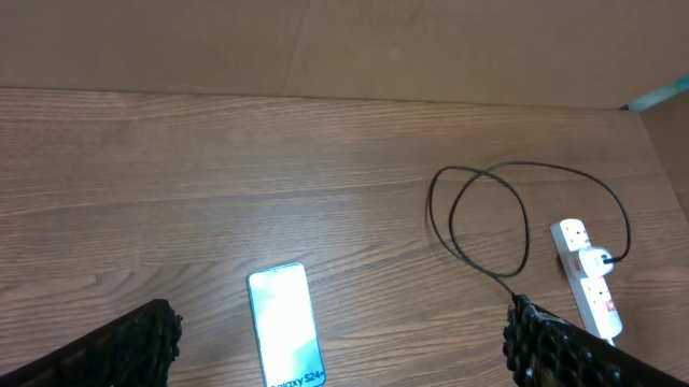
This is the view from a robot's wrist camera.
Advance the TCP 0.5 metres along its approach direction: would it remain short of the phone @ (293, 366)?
nope
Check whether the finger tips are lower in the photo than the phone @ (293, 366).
nope
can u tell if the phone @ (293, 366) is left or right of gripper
left
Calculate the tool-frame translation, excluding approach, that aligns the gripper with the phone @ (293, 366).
0.066 metres to the left, 0.317 metres down
